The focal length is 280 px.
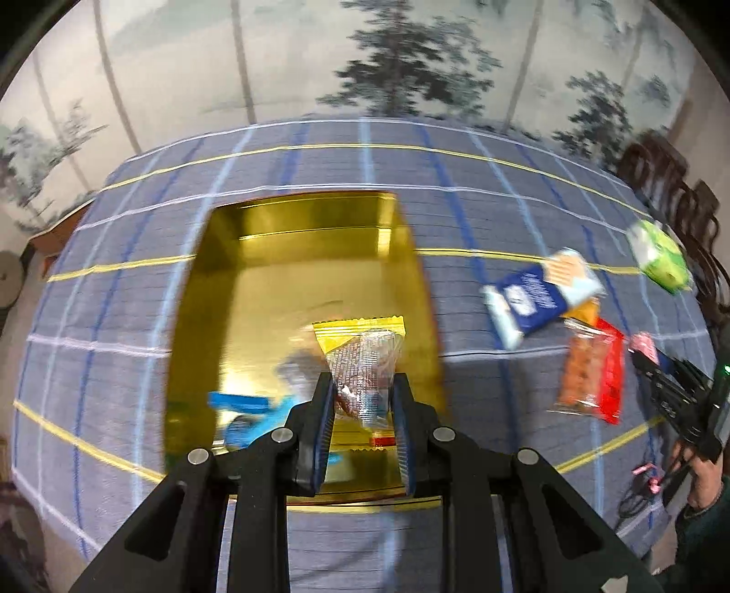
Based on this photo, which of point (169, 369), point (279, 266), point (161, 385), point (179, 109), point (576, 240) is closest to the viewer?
point (169, 369)

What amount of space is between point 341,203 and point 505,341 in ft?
0.626

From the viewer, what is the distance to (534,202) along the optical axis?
329 millimetres

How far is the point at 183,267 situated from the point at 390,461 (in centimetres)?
26.8

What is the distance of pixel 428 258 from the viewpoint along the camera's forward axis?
0.263 m

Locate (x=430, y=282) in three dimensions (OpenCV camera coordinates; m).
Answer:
(0.060, -0.025, 0.249)

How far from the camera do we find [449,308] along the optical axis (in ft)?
0.774

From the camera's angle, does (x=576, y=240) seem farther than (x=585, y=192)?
No

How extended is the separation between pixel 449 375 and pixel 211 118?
109.8cm

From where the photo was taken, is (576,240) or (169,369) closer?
(169,369)

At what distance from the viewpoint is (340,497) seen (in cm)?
12.8

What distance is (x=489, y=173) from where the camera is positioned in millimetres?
356

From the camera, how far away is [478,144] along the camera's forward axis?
0.407 meters

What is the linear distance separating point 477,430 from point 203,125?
116.2 centimetres

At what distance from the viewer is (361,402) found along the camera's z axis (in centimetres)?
10.9

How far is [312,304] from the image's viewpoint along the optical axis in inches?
9.25

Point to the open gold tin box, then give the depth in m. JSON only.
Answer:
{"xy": [273, 255], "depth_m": 0.259}

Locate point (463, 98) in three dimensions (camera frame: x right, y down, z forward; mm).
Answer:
(352, -749, 738)
